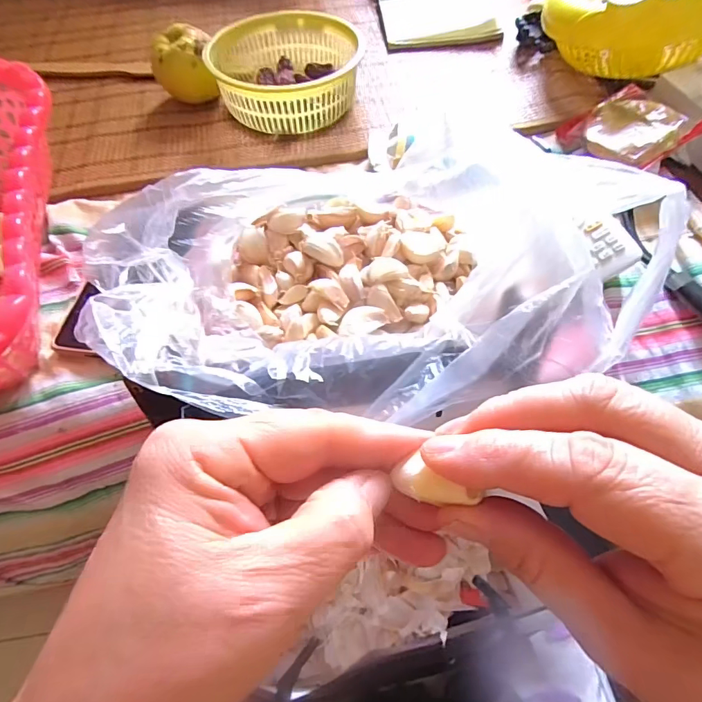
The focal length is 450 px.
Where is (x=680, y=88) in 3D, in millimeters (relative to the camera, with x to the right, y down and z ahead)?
(296, -236, 409)

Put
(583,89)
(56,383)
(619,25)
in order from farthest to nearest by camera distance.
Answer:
1. (583,89)
2. (619,25)
3. (56,383)

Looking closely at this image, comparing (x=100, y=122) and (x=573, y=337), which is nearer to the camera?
(x=573, y=337)

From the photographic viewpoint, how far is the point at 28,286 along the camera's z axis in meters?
0.276

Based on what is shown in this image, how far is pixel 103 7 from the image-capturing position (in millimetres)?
640

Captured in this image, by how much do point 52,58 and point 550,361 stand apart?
2.232 feet

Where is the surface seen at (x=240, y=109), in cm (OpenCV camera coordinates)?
(-10.9, -23.8, 45.4)

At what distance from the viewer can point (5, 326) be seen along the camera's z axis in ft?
0.847

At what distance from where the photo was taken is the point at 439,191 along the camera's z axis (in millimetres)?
392

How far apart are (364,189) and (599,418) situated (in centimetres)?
30.9

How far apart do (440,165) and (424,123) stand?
78 mm

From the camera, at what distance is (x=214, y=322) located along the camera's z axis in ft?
1.010

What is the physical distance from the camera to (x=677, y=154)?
424 millimetres

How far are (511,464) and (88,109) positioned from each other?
58.0cm

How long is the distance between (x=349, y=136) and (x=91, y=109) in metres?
0.291

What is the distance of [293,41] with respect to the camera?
49.7 centimetres

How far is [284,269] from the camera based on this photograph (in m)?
0.348

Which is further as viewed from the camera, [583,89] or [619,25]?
[583,89]

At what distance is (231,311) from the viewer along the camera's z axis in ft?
1.036

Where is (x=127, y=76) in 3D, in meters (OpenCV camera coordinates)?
(-0.257, -0.314, 0.529)

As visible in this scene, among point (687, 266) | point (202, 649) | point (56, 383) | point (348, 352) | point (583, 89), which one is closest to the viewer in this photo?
point (202, 649)

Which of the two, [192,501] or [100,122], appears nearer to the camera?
[192,501]

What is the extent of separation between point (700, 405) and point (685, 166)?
0.236 meters
